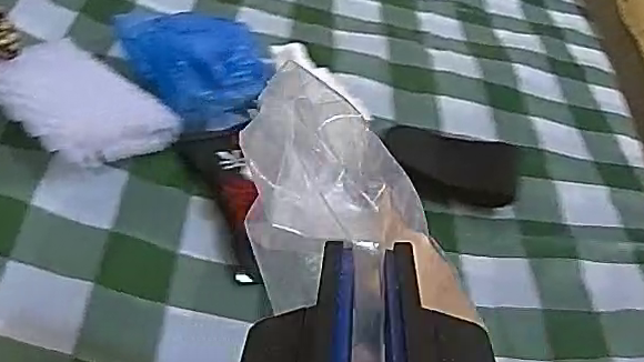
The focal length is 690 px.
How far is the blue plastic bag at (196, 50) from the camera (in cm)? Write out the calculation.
True size ≈ 4.9 cm
Opposite edges: (154, 95), (226, 20)
Apparent size = √((226 − 154)² + (95 − 20)²) = 104 px
Distance from the camera = focal length × true size ÷ apparent size = 690 × 4.9 ÷ 104 = 32.5 cm
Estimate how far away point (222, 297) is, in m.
0.24
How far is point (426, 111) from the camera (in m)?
0.38
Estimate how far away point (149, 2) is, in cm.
38.7
